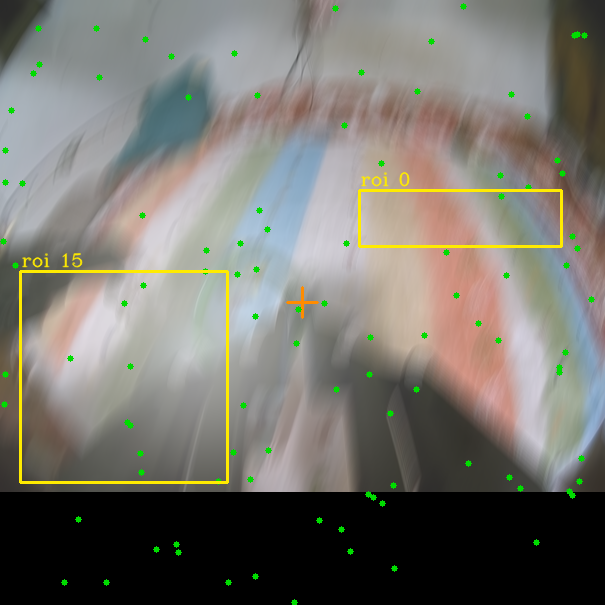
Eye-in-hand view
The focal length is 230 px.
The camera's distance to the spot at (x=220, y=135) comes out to 0.76 m.
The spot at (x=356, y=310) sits 0.26 m from the camera.
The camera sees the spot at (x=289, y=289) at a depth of 0.12 m.
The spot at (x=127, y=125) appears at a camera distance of 0.80 m.
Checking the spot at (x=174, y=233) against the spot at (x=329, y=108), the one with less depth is the spot at (x=174, y=233).
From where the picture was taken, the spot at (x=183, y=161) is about 0.64 m away.
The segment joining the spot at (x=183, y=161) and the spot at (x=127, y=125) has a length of 0.62 m.
